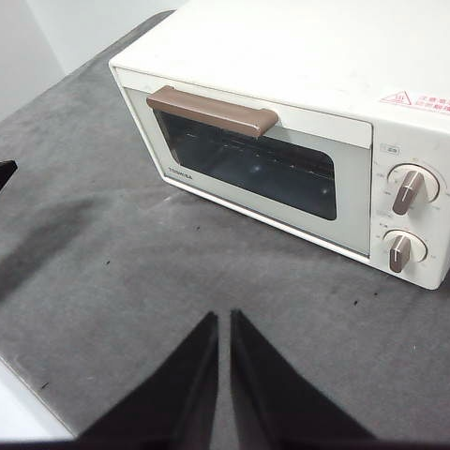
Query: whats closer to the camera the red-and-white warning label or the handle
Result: the red-and-white warning label
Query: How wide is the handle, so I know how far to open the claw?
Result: approximately 2.4 cm
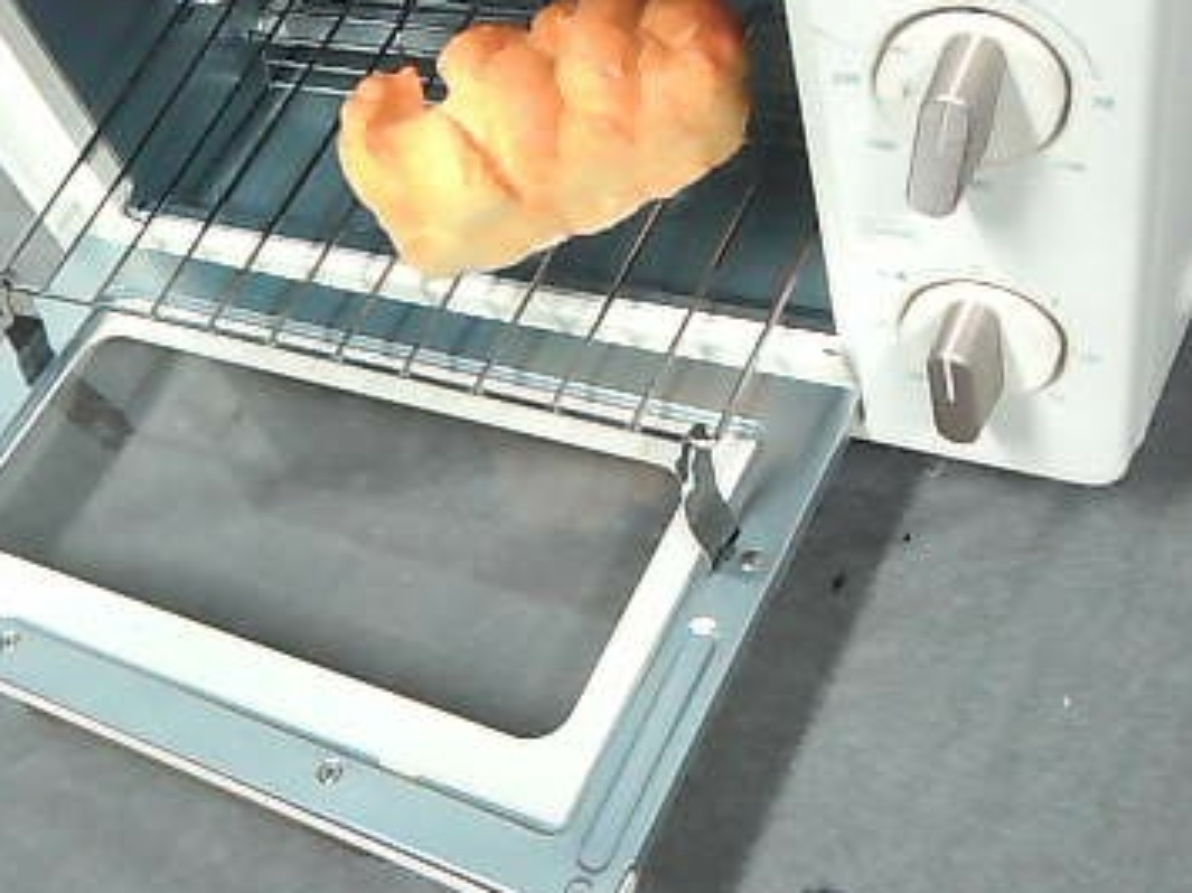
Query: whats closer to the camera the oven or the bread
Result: the bread
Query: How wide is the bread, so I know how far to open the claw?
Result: approximately 5.4 cm
